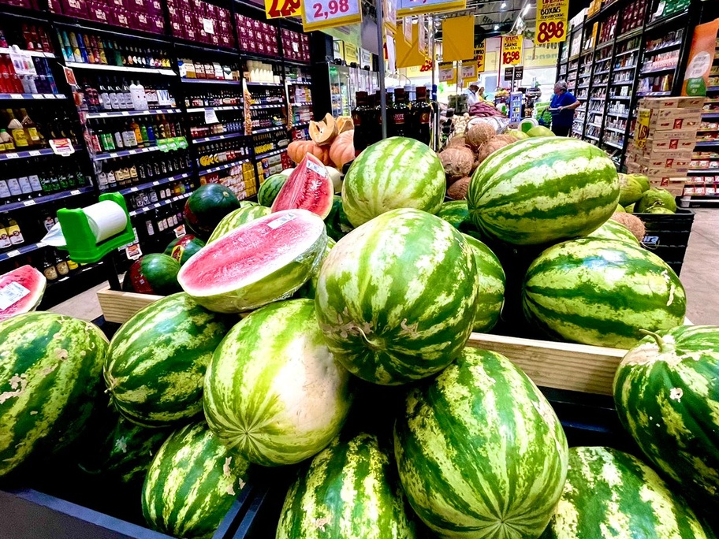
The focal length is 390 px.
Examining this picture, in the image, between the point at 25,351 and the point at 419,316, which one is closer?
the point at 419,316

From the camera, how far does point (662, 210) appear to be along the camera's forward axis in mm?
2653

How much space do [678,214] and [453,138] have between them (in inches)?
69.7

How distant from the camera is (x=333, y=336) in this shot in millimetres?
655

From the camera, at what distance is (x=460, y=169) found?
217cm

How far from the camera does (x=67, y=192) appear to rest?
13.4ft

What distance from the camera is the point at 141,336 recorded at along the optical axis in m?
0.85

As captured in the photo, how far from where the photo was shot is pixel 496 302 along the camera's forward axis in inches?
37.9

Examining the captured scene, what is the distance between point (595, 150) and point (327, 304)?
930 mm

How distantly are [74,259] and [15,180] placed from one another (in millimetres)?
3414

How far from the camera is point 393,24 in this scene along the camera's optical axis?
342 centimetres

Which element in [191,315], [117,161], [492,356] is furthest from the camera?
[117,161]

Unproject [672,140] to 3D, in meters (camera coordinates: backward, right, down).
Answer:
(-5.50, 4.48, -1.87)

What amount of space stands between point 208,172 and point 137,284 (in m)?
5.33

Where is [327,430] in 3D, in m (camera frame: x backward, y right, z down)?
(-0.72, -0.06, 0.29)

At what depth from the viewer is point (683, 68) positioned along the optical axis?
5.85 metres

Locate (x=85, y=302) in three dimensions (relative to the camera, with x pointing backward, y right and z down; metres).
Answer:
(-4.08, -2.91, 0.33)

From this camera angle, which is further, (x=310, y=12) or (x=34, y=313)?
(x=310, y=12)

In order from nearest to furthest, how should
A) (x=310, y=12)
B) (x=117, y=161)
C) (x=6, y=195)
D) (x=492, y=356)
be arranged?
(x=492, y=356) → (x=310, y=12) → (x=6, y=195) → (x=117, y=161)

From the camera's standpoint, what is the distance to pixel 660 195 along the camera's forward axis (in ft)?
9.04

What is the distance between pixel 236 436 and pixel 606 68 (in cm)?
1245

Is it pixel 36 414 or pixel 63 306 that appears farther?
pixel 63 306

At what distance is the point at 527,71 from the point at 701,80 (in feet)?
79.0
